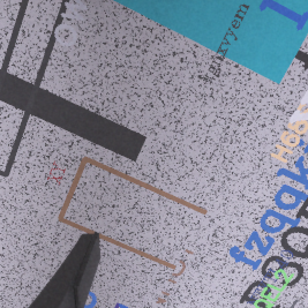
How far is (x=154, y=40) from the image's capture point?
0.758ft

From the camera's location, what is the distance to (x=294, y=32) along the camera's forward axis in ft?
0.731

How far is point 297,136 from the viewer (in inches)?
9.43

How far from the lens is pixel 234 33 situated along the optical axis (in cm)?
22.6

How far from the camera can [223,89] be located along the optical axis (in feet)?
0.772

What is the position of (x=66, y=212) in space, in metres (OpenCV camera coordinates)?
(-0.046, 0.031, 0.268)

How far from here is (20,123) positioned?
252mm

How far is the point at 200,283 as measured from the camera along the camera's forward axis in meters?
0.276

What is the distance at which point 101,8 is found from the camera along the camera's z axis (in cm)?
22.9

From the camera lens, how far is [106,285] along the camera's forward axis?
0.283m
